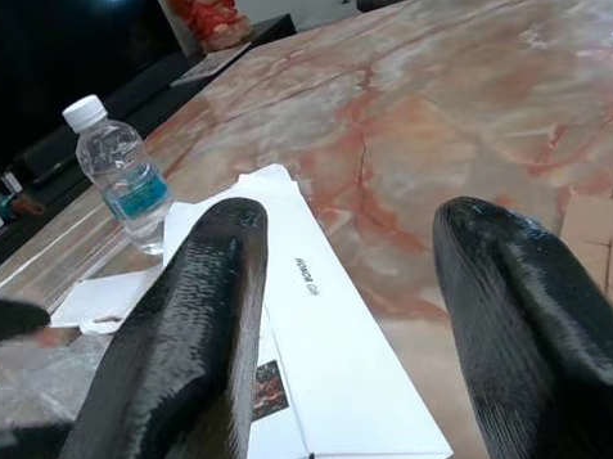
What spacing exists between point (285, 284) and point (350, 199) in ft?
0.35

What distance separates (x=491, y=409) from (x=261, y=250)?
4.2 cm

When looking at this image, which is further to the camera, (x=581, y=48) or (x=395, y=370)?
(x=581, y=48)

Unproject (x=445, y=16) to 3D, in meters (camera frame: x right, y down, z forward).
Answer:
(0.180, -0.278, 0.686)

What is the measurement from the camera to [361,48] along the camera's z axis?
0.71m

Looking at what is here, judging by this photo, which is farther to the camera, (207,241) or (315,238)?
(315,238)

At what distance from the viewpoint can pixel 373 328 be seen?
267 mm

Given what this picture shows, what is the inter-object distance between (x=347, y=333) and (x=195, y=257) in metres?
0.20

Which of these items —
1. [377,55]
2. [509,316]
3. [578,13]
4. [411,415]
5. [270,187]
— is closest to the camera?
[509,316]

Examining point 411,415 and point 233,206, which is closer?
point 233,206

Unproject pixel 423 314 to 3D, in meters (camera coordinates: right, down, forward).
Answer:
(0.060, 0.043, 0.267)

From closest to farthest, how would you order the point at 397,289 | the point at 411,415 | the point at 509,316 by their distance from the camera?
1. the point at 509,316
2. the point at 411,415
3. the point at 397,289

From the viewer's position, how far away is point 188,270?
0.07m

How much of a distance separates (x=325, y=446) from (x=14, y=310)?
0.516ft

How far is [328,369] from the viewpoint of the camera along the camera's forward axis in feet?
0.78

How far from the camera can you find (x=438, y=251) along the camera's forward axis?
0.10 m

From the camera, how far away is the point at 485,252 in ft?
0.24

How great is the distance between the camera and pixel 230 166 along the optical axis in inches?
21.12

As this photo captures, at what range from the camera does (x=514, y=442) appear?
0.07 meters

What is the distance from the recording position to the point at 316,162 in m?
0.46

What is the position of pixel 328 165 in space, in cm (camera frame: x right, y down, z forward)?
(1.8, -5.5, 45.0)

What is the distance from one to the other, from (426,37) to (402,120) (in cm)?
22.7

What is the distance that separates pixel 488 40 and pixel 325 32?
365mm
